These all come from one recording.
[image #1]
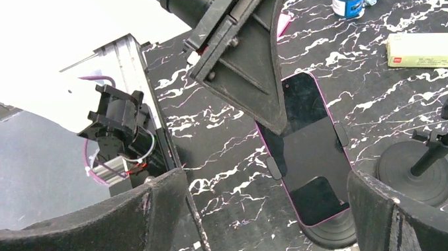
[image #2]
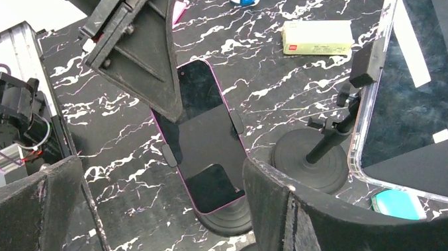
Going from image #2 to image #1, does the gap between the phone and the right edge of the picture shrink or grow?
shrink
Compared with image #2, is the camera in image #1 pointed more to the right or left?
left
